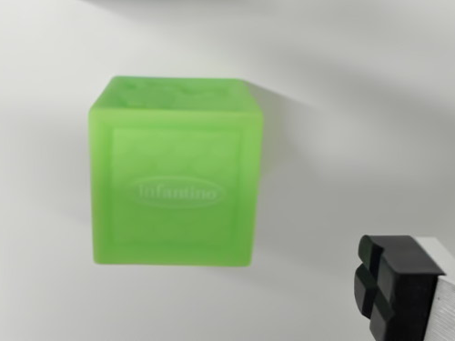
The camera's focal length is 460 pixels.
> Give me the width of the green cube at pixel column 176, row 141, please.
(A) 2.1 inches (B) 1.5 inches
A
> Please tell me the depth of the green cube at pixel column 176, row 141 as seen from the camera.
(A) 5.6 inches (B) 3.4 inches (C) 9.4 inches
A
